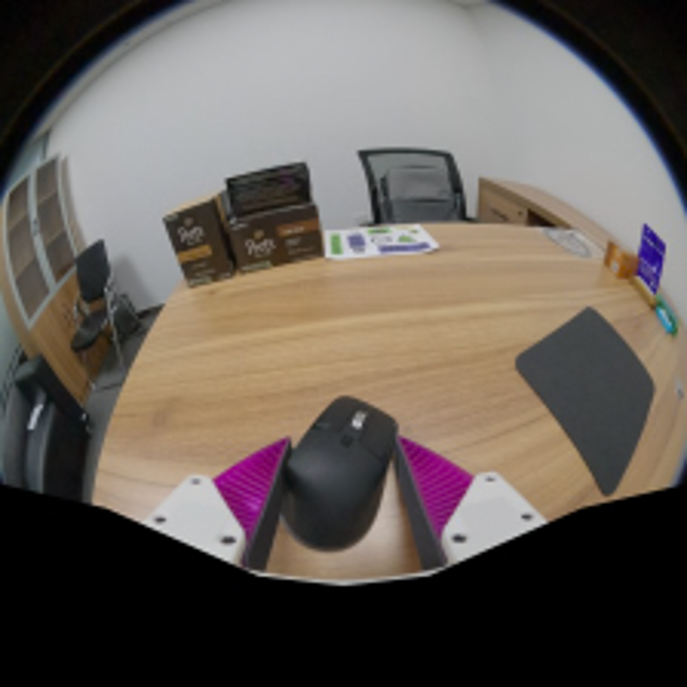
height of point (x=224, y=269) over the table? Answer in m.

0.019

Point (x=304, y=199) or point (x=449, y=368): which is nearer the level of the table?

point (x=449, y=368)

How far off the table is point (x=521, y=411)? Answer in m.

0.000

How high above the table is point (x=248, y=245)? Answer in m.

0.050

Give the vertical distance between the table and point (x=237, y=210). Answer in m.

0.111

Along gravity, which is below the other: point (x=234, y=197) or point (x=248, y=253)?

point (x=248, y=253)

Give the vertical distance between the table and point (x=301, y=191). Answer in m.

0.118

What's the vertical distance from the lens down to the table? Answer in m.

0.201

